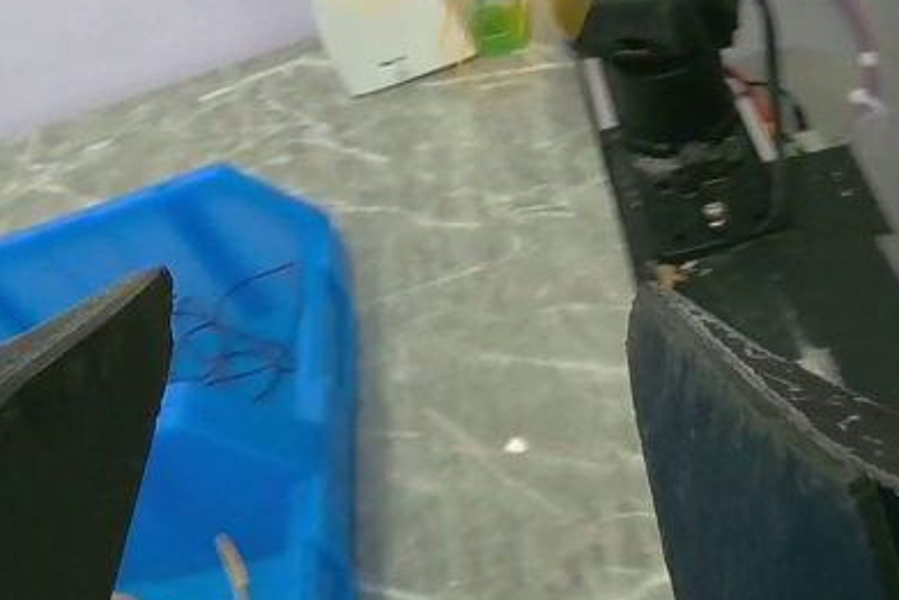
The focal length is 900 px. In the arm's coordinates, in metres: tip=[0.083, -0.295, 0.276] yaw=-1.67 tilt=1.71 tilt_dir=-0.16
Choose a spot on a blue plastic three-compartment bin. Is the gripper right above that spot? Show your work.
Blue plastic three-compartment bin: at (249, 463)
Spot straight below the gripper: below the picture
Error right in the picture ≈ -0.146 m
Error up in the picture ≈ 0.102 m
Picture right, in the arm's axes = (cos(yaw), sin(yaw)) = (cos(-1.67), sin(-1.67)) = (-0.099, -0.995)
Picture up, in the arm's axes = (-sin(yaw), cos(yaw)) = (0.995, -0.099)
Move = error right × picture right + error up × picture up = -0.146 × (-0.099, -0.995) + 0.102 × (0.995, -0.099) = (0.116, 0.135) m
New position = tip + move = (0.083, -0.295) + (0.116, 0.135) = (0.199, -0.160) m
Distance to move = √(0.116² + 0.135²) = 0.178 m
Lined up (within 0.02 m)? 0.178 ≥ 0.02, so no
